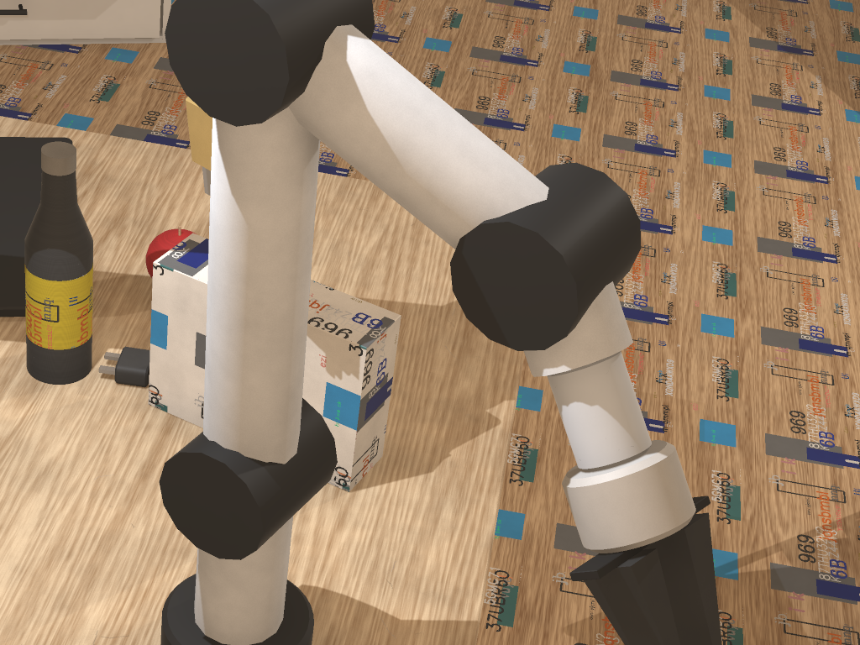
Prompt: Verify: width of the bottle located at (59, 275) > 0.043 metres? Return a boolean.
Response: True

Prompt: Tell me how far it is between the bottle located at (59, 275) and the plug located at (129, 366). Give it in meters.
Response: 0.12

